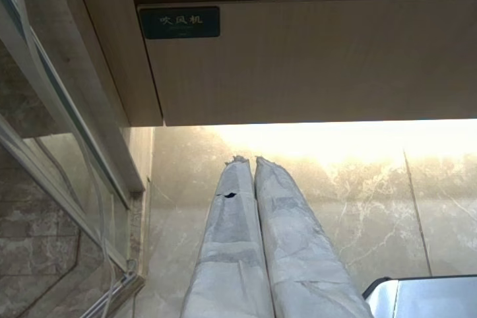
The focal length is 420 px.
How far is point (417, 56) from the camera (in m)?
0.57
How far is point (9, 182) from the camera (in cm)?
83.2
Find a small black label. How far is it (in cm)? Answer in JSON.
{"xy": [169, 22], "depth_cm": 50.0}
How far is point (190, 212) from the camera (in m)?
0.85
